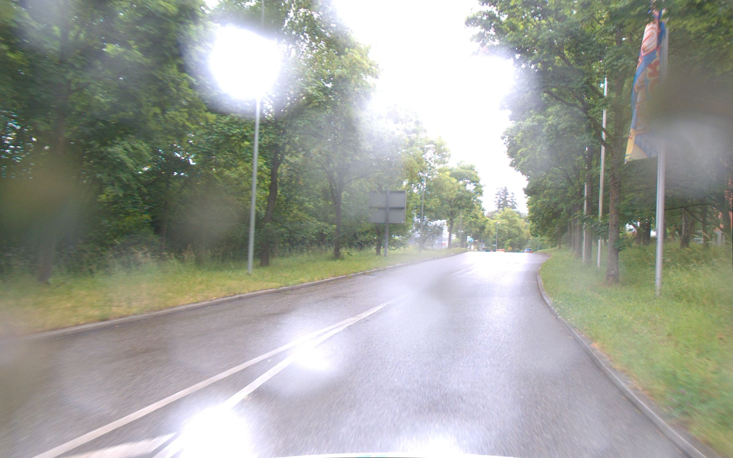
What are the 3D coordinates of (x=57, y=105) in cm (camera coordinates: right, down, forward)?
(-571, -206, 1118)

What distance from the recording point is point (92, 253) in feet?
85.8

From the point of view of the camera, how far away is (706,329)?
24.9 ft

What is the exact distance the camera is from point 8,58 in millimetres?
10258

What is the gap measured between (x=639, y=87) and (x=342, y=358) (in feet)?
27.8

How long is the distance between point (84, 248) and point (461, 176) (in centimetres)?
5284

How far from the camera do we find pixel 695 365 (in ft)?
19.1

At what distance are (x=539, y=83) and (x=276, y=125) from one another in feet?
32.0

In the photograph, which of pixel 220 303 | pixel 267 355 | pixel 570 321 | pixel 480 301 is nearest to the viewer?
pixel 267 355

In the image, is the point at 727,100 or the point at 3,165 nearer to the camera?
the point at 727,100

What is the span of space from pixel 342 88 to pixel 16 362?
16186mm

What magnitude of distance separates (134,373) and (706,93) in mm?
12957

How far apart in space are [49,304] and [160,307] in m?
1.99

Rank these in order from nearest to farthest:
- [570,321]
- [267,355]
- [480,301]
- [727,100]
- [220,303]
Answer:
[267,355], [570,321], [220,303], [480,301], [727,100]

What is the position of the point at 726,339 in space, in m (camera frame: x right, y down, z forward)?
(3.97, 1.22, 6.92)

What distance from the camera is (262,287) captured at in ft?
53.0

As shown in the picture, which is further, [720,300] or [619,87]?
[619,87]

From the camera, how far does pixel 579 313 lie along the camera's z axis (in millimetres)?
10358

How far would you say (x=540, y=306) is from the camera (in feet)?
43.8

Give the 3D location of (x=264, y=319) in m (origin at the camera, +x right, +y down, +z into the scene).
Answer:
(-1.93, 1.61, 10.98)

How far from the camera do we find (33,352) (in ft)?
25.6

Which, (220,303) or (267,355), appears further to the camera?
(220,303)

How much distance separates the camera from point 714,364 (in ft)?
21.1
